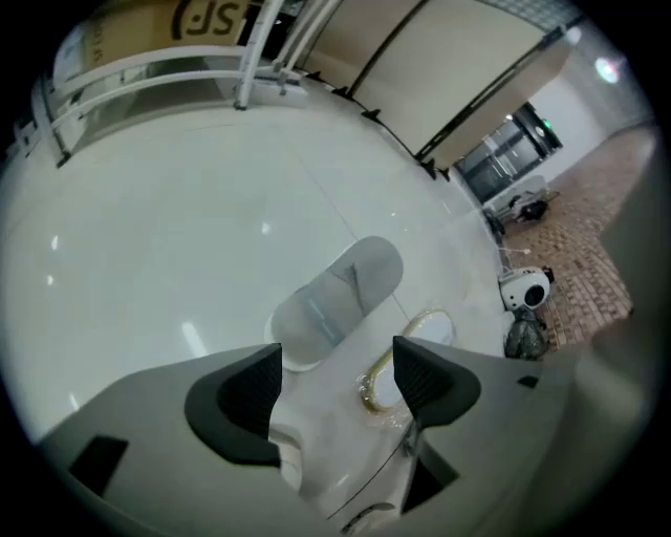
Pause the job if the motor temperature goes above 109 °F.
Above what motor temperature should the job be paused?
109 °F

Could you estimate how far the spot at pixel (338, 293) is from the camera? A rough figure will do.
25 centimeters

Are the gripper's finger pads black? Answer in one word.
Yes

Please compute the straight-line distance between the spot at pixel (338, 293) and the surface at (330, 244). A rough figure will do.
9 centimeters

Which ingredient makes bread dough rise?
Yeast

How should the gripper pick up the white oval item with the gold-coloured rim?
Grip it gently by its edges and lift it slowly so it doesn't slip or get scratched.

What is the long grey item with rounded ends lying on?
It is lying on the glossy white surface.

